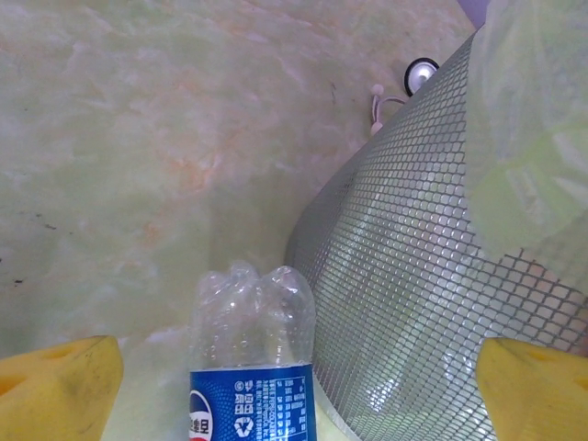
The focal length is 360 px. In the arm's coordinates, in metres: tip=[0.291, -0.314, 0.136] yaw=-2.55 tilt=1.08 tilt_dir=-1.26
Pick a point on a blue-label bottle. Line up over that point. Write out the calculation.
Blue-label bottle: at (253, 367)
Spot straight below the gripper: (223, 361)
Offset right in the image ≈ 0.011 m
Offset up in the image ≈ -0.002 m
Image right, in the arm's axes = (cos(yaw), sin(yaw)) = (cos(-2.55), sin(-2.55)) = (-0.830, -0.558)
Image up, in the arm's axes = (-sin(yaw), cos(yaw)) = (0.558, -0.830)
Move = offset right * image right + offset up * image up = 0.011 * (-0.830, -0.558) + (-0.002) * (0.558, -0.830) = (-0.010, -0.004) m
Target = tip + move = (0.291, -0.314) + (-0.010, -0.004) = (0.281, -0.318) m
Length of the move = sqrt((-0.010)^2 + (-0.004)^2) = 0.011 m
Already lined up (within 0.02 m)? 0.011 < 0.02, so yes
